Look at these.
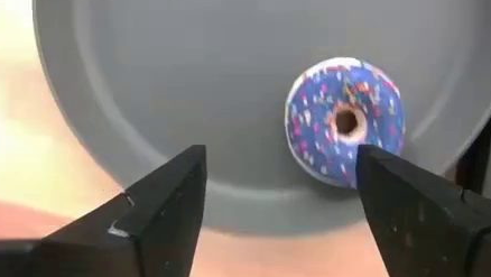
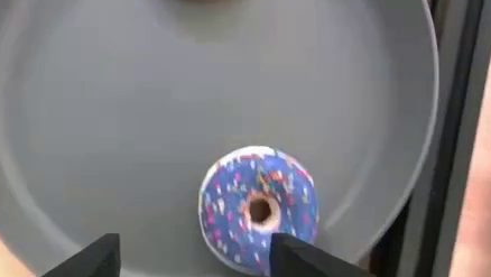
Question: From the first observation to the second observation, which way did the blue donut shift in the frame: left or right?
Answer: left

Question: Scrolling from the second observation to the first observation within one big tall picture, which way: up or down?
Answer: down

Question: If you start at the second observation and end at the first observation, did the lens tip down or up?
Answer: down

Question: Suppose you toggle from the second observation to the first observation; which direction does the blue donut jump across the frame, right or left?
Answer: right

